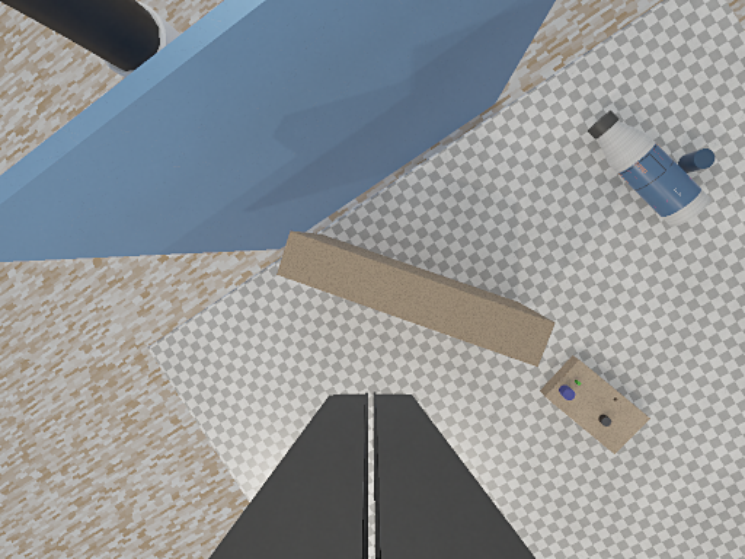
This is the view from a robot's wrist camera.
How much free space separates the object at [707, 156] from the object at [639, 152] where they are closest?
Roughly 13 mm

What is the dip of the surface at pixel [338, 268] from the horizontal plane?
Roughly 0°

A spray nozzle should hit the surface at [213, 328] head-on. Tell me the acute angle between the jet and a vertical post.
Roughly 0°

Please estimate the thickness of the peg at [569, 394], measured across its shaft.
Roughly 14 mm

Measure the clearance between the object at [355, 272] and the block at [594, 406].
Roughly 77 mm

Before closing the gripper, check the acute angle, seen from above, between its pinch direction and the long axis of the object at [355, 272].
Roughly 19°

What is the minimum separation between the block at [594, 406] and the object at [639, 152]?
Roughly 182 mm

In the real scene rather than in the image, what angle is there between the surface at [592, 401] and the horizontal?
Roughly 0°

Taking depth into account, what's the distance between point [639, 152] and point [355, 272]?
Roughly 332 mm

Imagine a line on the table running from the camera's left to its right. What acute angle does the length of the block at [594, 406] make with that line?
Roughly 39°

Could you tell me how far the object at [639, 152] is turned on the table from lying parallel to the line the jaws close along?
Roughly 45°

